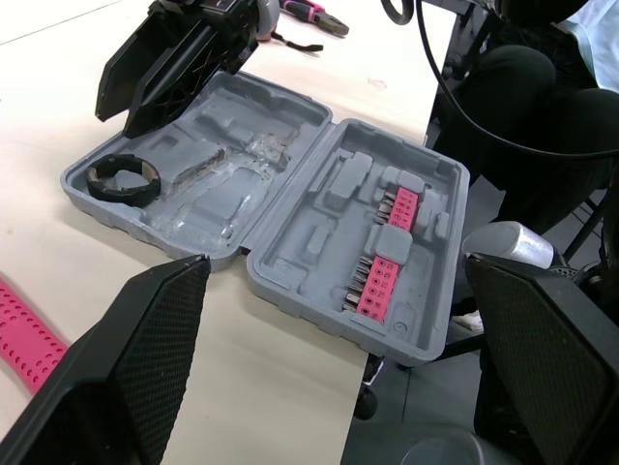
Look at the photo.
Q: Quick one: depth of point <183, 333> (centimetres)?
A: 8.2 centimetres, roughly.
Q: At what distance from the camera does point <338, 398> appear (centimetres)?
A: The depth is 19.7 centimetres.
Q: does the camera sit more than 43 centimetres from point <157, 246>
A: no
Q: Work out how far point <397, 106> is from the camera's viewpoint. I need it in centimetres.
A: Depth: 42.0 centimetres.
